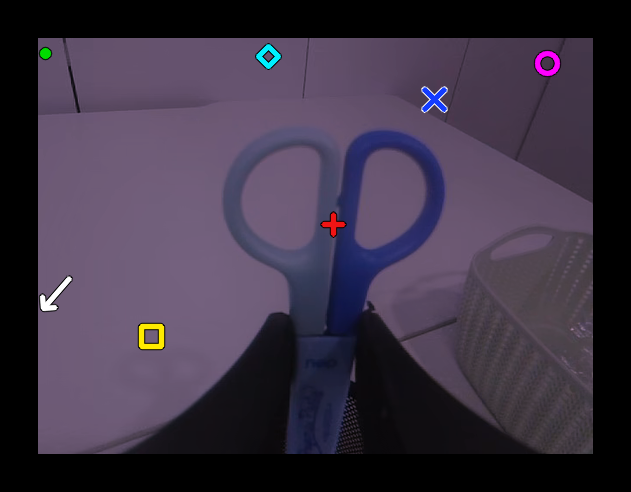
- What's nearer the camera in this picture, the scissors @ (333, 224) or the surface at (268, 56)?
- The scissors @ (333, 224).
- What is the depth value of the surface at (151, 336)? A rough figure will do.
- About 0.33 m.
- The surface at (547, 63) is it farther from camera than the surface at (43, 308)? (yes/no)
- Yes.
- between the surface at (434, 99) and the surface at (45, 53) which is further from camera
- The surface at (434, 99).
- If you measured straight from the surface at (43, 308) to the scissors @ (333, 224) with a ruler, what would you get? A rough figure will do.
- About 0.33 m.
